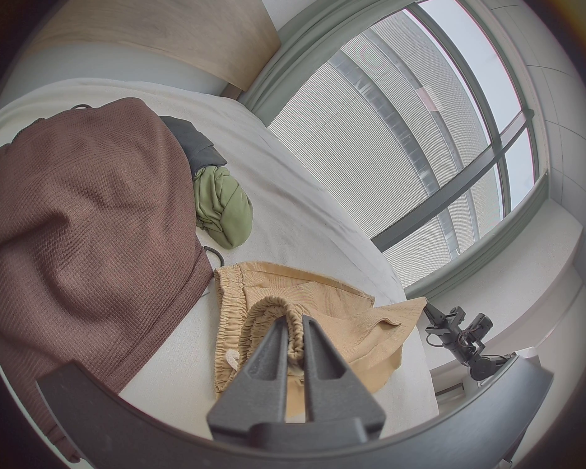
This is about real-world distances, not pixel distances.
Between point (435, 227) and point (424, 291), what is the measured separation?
2.416ft

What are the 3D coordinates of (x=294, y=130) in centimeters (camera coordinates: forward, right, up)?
(100.7, 1.0, 72.3)

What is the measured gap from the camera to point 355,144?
1018 mm

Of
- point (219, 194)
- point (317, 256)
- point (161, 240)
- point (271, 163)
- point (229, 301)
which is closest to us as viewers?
point (161, 240)

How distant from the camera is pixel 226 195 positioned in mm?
210

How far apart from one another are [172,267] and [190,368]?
0.094 m

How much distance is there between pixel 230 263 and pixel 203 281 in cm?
5.5

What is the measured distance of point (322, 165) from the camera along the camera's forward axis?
3.711 ft

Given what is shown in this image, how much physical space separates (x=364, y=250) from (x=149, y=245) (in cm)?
90.1

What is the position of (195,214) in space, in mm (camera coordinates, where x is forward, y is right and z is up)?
(175, -118, 24)

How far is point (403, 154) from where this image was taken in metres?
1.002

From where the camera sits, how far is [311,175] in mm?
952

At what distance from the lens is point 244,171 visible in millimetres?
361

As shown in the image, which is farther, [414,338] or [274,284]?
[414,338]

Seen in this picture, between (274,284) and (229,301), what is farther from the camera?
(274,284)

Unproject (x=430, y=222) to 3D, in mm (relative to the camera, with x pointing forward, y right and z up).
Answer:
(1166, 1220, 104)

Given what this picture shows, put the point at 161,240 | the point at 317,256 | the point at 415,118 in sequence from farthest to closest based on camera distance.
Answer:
the point at 415,118 → the point at 317,256 → the point at 161,240

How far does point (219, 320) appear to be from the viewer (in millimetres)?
151

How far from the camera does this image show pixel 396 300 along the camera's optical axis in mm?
780

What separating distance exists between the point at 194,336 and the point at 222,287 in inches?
2.28

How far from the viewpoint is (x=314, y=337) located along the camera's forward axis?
0.067 meters

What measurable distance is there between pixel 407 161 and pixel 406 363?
129.7 cm

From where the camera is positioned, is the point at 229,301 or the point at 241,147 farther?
the point at 241,147
